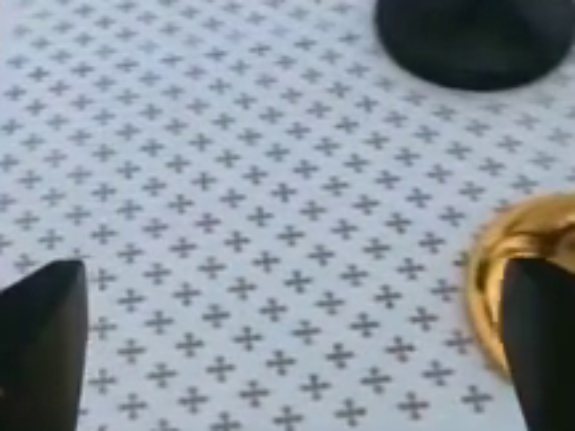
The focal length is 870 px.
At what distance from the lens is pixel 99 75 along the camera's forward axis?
0.299 meters

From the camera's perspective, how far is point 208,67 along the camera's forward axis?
0.981 feet

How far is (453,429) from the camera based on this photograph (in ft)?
0.731

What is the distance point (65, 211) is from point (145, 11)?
94 millimetres

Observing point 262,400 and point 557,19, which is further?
point 557,19

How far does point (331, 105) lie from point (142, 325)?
98mm

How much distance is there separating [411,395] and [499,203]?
68 millimetres

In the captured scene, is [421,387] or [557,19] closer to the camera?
[421,387]

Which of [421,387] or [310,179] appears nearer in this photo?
[421,387]

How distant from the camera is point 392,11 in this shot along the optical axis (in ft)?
0.974

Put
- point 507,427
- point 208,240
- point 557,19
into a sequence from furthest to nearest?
point 557,19 → point 208,240 → point 507,427

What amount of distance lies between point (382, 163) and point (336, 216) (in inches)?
0.98

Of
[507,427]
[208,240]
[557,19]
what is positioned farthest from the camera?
[557,19]

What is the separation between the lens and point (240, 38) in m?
0.308

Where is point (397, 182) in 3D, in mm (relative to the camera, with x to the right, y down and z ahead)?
(33, -11, 268)

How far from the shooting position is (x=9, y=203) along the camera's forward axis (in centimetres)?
26.7

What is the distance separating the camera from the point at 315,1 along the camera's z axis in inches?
12.50

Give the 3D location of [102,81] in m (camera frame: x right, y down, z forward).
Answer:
(-0.066, -0.048, 0.298)

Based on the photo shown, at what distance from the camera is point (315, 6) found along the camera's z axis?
31.5cm

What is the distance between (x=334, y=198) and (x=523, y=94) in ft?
0.246

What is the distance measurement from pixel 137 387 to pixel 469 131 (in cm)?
13.1

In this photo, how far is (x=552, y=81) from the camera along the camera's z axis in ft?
0.953

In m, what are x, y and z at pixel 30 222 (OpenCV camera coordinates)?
(-0.080, 0.002, 0.262)
